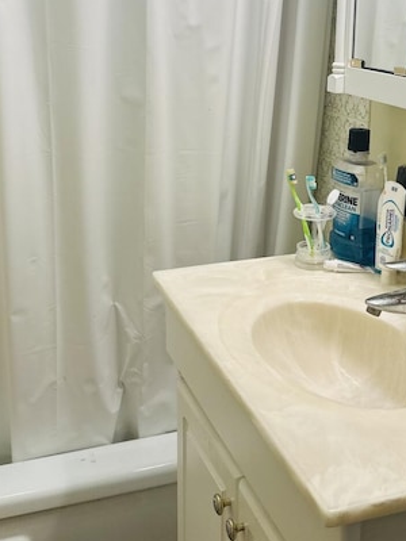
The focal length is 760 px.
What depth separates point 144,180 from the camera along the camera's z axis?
1722mm

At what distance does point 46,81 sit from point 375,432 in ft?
3.33

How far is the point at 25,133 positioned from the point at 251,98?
0.53 m

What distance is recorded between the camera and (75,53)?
1577 mm

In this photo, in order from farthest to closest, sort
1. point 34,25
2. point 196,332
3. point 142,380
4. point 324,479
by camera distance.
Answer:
point 142,380, point 34,25, point 196,332, point 324,479

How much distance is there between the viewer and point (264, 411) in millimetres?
1048

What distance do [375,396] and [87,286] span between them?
74cm

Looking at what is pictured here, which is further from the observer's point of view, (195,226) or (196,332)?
(195,226)

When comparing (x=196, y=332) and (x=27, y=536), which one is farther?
(x=27, y=536)

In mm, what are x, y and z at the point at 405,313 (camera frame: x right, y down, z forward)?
(336, 69, 1273)

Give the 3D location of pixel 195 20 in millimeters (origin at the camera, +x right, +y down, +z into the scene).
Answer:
(-17, -550, 1628)

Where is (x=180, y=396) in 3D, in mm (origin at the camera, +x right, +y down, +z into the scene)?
(-42, 242, 1533)

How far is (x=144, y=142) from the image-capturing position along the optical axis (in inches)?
66.7

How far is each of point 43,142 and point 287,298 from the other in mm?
642

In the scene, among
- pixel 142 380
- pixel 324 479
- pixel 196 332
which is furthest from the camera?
pixel 142 380

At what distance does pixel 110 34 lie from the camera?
160 cm

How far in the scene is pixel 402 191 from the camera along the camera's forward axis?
139cm

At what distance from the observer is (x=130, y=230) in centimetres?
177

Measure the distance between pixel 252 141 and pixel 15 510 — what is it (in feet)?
3.17

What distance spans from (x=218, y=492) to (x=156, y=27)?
3.08 feet

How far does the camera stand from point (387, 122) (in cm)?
154

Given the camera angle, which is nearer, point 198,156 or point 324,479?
point 324,479

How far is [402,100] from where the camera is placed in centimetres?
129
